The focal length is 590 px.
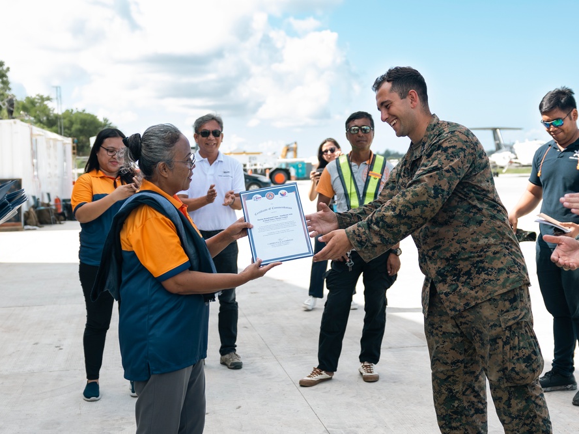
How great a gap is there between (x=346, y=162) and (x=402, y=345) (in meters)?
1.88

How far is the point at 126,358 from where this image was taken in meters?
2.51

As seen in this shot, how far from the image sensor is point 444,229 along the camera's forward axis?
291 cm

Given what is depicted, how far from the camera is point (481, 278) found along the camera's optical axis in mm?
2830

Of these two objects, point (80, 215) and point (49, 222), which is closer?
point (80, 215)

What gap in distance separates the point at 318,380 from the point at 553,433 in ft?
5.70

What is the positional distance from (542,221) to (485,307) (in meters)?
0.67

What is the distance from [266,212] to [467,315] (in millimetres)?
1189

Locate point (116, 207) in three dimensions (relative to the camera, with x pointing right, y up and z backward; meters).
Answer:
(-1.28, 0.07, -4.38)

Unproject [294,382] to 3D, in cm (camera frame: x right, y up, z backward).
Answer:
(4, -133, -473)

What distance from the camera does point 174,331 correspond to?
247 centimetres

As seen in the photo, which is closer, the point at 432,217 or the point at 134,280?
the point at 134,280

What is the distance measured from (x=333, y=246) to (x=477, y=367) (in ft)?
3.18

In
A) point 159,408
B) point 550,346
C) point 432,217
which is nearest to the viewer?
point 159,408

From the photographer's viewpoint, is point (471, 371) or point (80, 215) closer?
point (471, 371)

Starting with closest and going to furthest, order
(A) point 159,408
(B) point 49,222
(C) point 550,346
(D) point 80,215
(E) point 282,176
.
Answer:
(A) point 159,408 < (D) point 80,215 < (C) point 550,346 < (B) point 49,222 < (E) point 282,176

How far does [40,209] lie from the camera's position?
18.2 m

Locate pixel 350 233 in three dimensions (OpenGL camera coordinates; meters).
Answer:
(0.31, -0.08, -2.97)

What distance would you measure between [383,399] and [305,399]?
58cm

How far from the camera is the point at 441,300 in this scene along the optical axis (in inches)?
117

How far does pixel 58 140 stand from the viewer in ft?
72.6

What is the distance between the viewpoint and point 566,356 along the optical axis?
4.44 meters

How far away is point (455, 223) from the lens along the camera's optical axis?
113 inches
